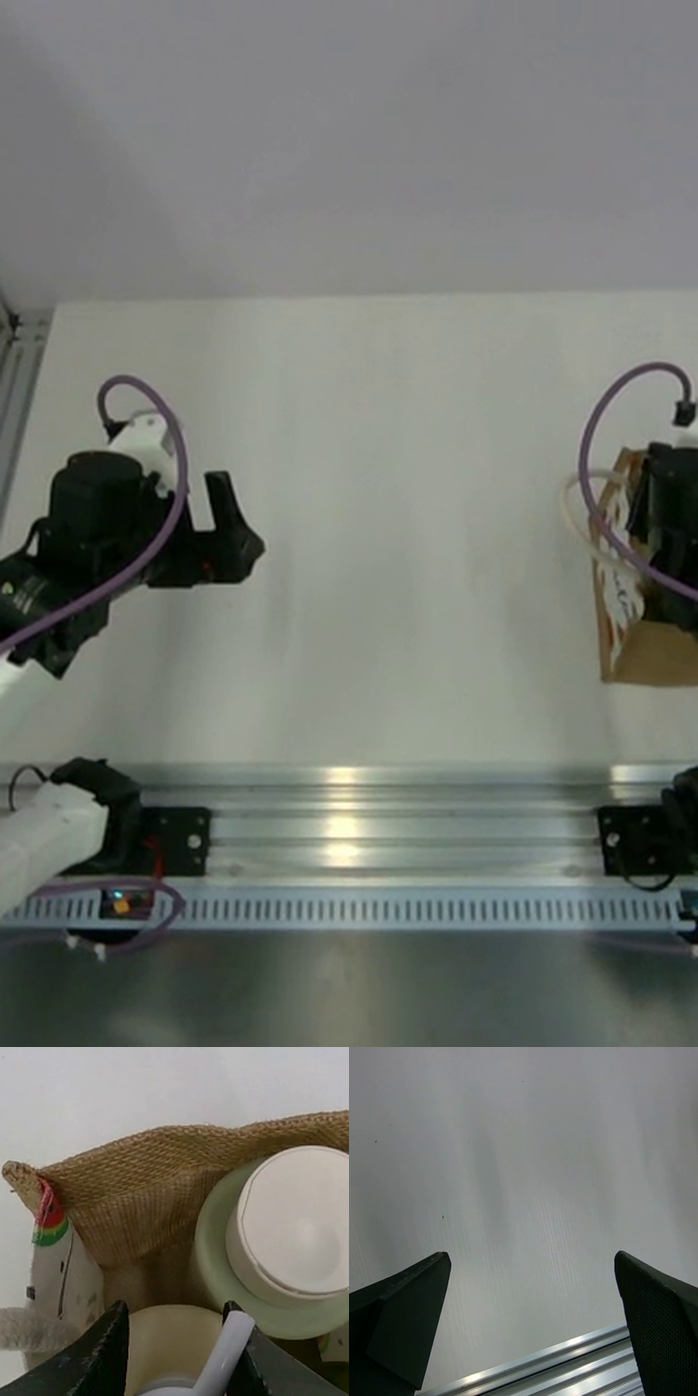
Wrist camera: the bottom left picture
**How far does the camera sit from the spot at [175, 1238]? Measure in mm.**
About 262 millimetres.

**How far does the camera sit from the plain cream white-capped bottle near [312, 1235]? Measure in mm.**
About 142 millimetres.

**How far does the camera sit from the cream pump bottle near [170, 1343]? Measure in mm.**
About 172 millimetres.

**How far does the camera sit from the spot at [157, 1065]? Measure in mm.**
About 340 millimetres.

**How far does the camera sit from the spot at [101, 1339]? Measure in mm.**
About 111 millimetres.

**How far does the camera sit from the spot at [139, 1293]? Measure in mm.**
About 287 millimetres.

